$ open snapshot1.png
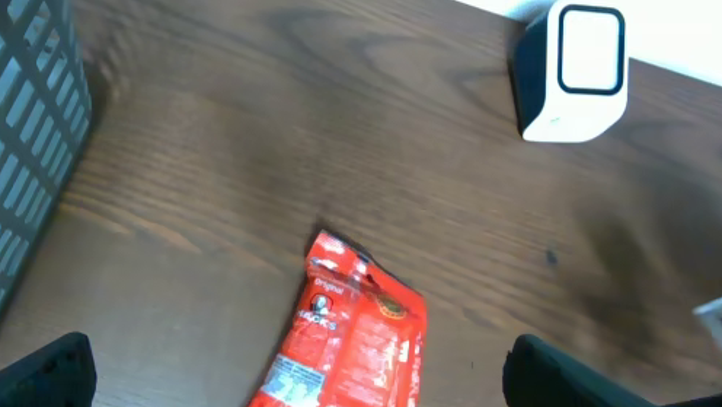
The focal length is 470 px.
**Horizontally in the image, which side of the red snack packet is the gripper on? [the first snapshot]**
Left

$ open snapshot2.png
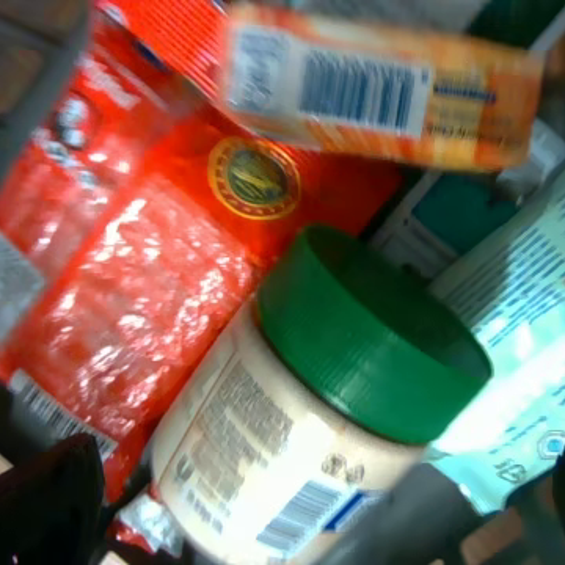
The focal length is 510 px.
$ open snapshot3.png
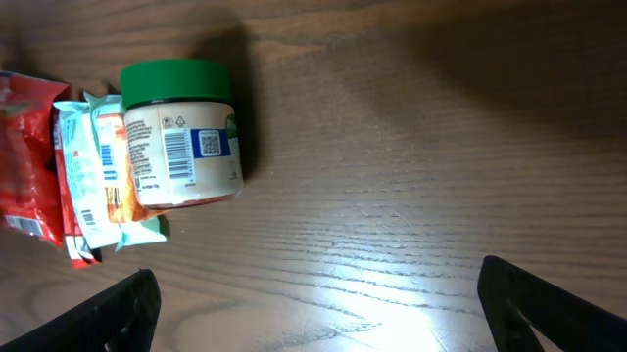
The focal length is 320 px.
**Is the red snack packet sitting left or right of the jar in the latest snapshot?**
Left

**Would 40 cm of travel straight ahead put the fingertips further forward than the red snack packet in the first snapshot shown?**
Yes

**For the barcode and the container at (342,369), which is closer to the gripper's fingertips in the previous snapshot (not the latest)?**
The container

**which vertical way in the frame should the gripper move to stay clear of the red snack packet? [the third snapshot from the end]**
Up

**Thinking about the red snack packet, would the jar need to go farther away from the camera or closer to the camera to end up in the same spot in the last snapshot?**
Farther

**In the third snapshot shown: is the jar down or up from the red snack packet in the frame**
Up

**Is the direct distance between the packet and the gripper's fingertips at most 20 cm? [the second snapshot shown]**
Yes

